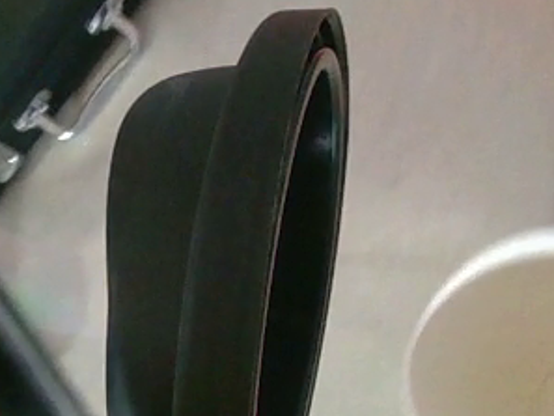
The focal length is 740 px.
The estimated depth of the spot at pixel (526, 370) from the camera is 0.330 metres.
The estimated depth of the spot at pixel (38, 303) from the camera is 0.511 metres.
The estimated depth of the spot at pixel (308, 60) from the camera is 0.104 metres.
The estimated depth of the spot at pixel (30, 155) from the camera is 0.580 metres.
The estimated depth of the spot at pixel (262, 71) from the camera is 0.097 metres.
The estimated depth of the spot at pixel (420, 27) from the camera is 0.430 metres.
